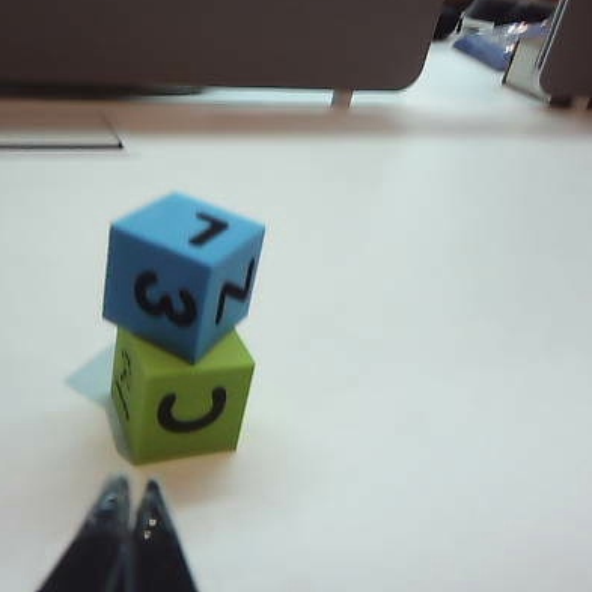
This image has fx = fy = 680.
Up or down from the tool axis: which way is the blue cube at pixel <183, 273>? The gripper should go down.
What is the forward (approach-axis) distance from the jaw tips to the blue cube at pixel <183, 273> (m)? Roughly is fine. About 0.17 m along the axis.
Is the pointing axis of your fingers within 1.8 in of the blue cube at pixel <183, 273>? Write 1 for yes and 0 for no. 0
